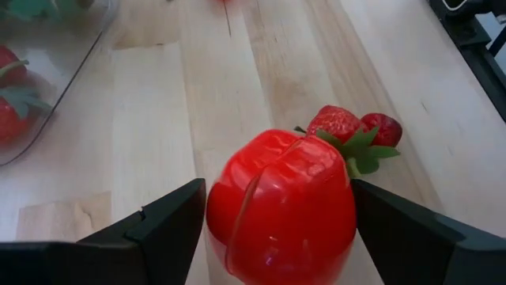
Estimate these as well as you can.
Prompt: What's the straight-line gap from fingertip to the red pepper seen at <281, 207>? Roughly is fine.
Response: About 0.03 meters.

